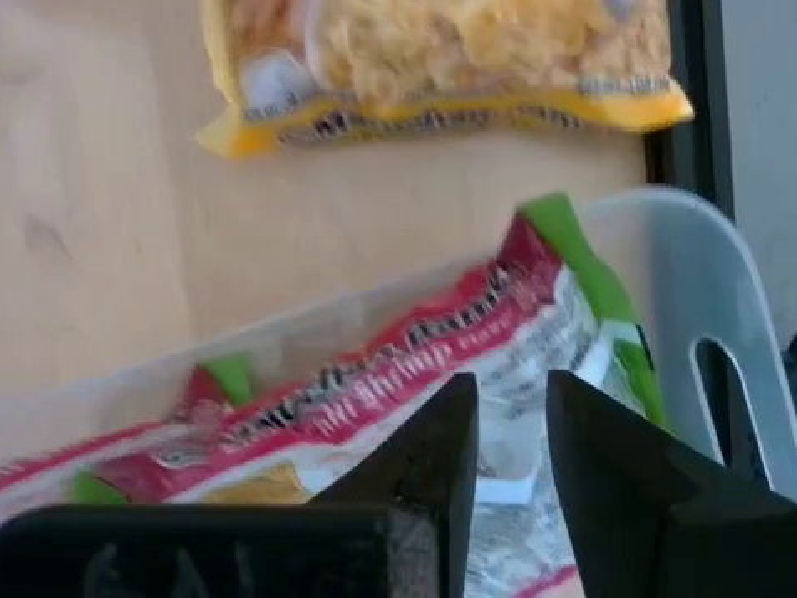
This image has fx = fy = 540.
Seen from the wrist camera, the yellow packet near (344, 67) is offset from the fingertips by 4.0cm to the left.
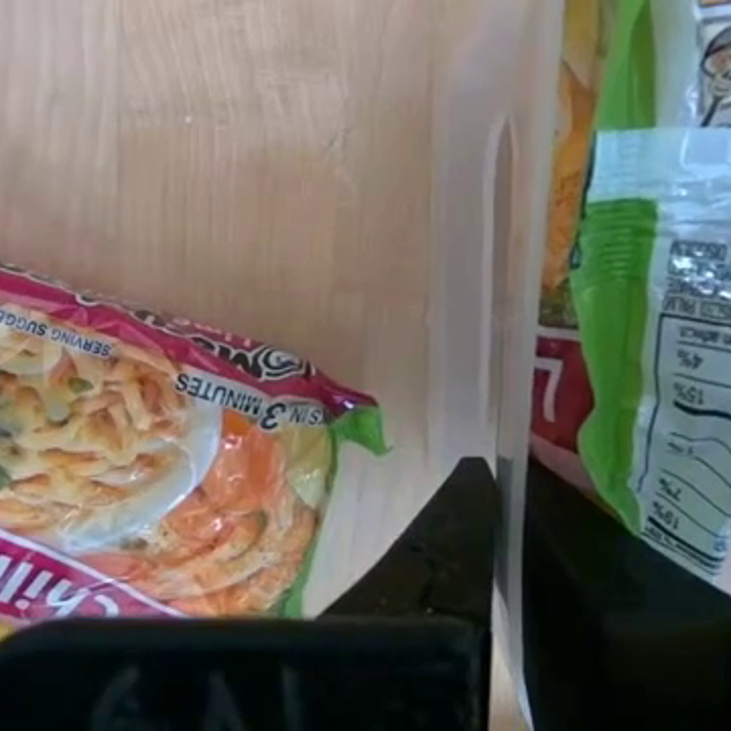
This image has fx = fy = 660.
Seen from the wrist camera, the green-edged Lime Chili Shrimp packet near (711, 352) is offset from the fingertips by 2.5cm to the right.
